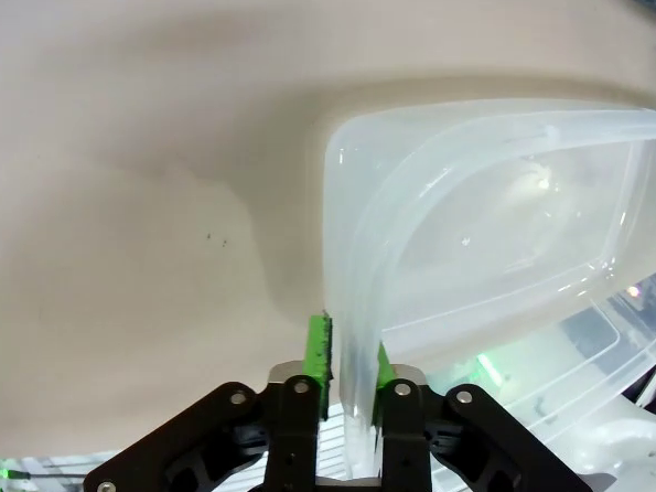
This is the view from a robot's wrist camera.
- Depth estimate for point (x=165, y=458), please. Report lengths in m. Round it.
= 0.08
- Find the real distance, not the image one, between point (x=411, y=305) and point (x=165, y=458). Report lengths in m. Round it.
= 0.19
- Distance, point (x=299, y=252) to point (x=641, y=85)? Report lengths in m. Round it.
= 0.29
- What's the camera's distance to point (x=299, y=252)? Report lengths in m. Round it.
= 0.20
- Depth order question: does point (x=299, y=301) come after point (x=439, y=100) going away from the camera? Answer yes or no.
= yes
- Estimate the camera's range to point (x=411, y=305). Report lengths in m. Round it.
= 0.25
